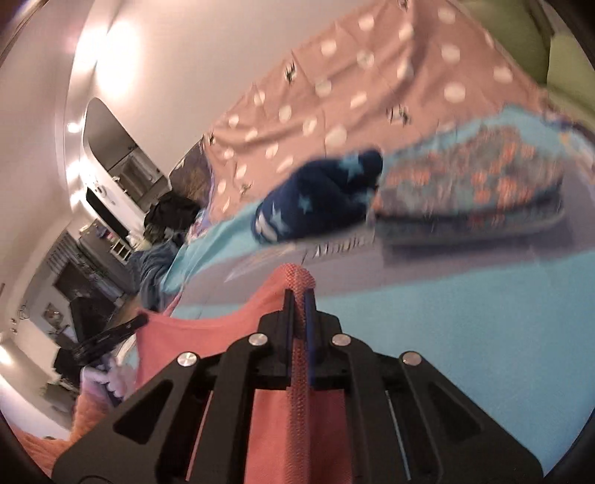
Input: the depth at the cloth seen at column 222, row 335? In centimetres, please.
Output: 19.7
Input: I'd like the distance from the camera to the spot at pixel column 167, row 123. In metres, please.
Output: 1.302
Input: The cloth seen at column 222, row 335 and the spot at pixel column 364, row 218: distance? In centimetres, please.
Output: 24.3
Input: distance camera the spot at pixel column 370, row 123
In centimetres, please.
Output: 57.9
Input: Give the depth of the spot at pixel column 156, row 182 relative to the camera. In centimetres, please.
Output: 327.6
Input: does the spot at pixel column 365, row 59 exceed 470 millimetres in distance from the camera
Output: yes
